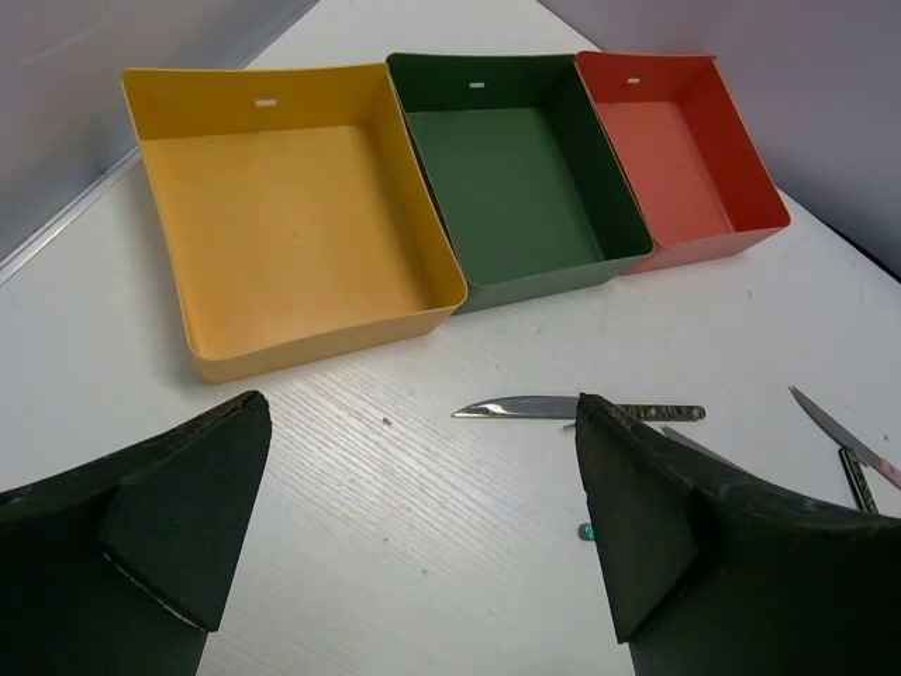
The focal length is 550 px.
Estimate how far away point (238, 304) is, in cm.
38.4
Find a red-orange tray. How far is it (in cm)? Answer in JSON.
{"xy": [693, 165], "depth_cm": 59.5}
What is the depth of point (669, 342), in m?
0.506
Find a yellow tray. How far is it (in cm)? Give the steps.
Pixel: (311, 252)
Edges: (265, 71), (337, 354)
Apparent size = √((337 - 265)² + (354 - 71)²) = 292 px
True size ≈ 20.3 cm
Distance = focal length × true size / apparent size = 550 × 20.3 / 292 = 38.2 cm
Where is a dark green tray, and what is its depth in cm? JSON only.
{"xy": [542, 218], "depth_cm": 50.0}
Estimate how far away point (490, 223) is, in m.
0.480
